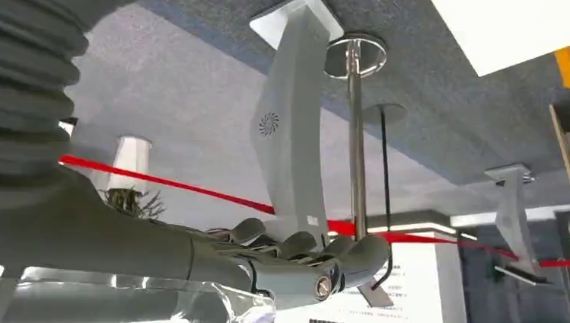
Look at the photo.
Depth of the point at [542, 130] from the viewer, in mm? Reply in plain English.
The point at [542, 130] has a depth from the camera of 2383 millimeters.
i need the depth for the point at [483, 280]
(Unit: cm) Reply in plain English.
Relative to the camera, the point at [483, 280] sits at a depth of 509.4 centimeters.
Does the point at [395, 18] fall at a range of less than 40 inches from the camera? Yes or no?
No.
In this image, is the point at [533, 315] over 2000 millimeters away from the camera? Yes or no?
Yes.
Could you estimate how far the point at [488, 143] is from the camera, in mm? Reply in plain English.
Seen from the camera, the point at [488, 143] lies at a depth of 2615 millimeters.
